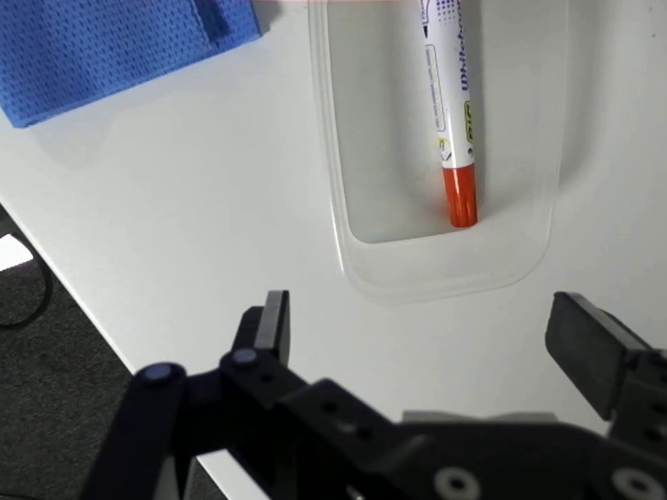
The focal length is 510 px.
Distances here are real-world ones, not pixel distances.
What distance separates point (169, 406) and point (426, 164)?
228mm

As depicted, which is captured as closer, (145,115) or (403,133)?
(145,115)

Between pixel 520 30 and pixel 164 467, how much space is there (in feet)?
0.91

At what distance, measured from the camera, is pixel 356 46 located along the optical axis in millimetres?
266

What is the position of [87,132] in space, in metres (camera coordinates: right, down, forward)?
(-0.126, -0.061, 0.263)

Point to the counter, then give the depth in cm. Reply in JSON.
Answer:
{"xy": [212, 221], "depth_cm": 28.8}

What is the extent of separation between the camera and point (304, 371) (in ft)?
1.08

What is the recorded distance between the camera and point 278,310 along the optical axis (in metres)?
0.14

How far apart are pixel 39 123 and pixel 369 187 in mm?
175

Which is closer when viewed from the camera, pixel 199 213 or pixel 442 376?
pixel 199 213

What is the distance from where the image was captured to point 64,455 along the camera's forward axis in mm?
1410

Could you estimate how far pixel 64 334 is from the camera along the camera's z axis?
4.221 ft

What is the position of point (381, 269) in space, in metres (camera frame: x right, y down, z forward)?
(0.030, 0.012, 0.311)

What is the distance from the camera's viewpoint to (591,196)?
31.3 centimetres

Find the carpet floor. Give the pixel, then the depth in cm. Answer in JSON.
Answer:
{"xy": [51, 396], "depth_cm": 134.3}

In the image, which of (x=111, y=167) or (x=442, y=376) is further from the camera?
(x=442, y=376)

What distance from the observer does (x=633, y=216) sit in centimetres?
32.1

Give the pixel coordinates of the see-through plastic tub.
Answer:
(428,268)

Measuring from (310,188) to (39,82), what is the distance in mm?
141

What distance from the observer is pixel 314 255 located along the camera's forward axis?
0.30m

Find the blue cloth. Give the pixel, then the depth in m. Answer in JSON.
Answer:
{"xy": [93, 49], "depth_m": 0.243}
